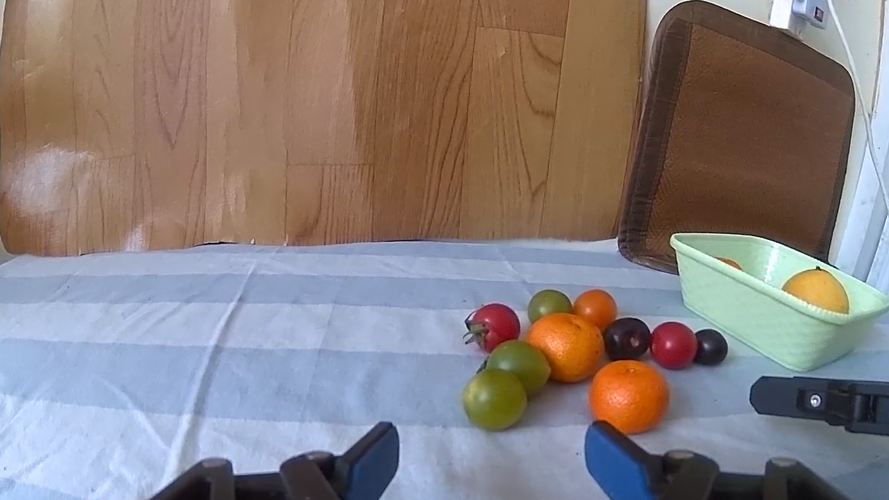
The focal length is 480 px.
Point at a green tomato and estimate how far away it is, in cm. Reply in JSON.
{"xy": [495, 395], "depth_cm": 20.4}
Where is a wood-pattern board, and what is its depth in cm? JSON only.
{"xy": [224, 63], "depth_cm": 35.3}
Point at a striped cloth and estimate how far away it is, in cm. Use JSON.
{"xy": [121, 370], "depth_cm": 20.3}
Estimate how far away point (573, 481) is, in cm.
18.8
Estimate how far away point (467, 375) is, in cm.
25.0
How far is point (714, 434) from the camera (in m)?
0.22
